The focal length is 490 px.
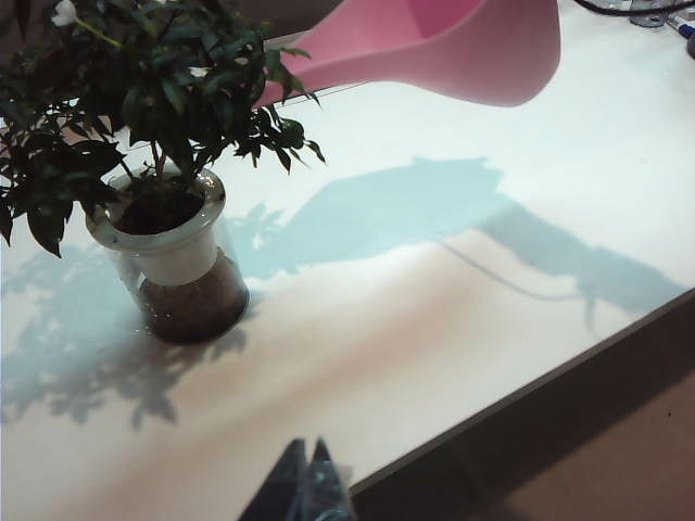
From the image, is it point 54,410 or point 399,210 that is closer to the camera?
point 54,410

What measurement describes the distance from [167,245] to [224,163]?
0.318 meters

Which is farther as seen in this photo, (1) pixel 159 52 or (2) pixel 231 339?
(2) pixel 231 339

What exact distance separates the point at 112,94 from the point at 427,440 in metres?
0.351

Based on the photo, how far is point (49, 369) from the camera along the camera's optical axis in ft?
1.511

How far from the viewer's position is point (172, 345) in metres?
0.476

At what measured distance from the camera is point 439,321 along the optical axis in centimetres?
49.0

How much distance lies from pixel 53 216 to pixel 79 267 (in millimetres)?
261

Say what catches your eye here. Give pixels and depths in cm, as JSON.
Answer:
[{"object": "can", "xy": [456, 45], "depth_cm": 38.2}, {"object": "plant", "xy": [175, 262], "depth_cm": 40.9}]

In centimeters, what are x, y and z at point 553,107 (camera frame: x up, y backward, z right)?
(23.5, -75.6, 30.0)

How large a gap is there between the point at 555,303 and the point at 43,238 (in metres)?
0.447

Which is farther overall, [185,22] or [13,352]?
[13,352]

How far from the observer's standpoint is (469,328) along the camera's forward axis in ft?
1.590

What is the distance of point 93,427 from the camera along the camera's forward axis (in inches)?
16.62

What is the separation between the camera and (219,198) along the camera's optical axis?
413 millimetres

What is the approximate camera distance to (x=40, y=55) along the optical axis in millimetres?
329

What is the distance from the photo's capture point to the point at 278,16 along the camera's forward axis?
2.695 feet

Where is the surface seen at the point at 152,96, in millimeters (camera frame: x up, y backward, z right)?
(109, -325, -134)
